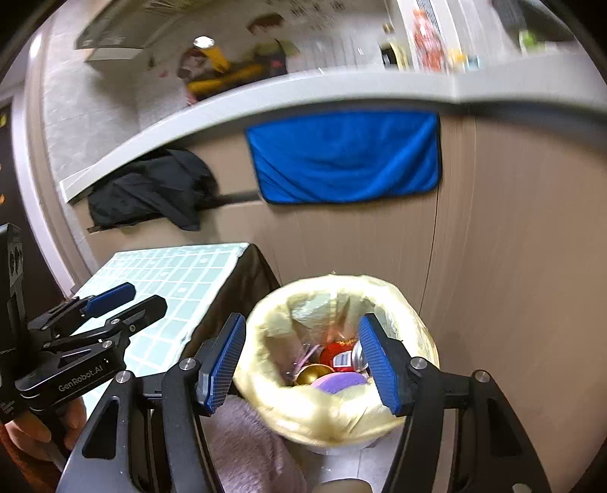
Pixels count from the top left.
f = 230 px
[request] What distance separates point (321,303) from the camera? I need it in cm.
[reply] 36.2 cm
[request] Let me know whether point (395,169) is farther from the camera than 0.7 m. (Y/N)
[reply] N
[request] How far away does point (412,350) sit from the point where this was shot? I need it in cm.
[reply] 23.6 cm
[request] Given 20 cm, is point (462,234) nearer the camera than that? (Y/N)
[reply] N
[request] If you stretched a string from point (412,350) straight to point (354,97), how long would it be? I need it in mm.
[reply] 393 mm
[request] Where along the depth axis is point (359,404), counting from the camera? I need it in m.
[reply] 0.199 m
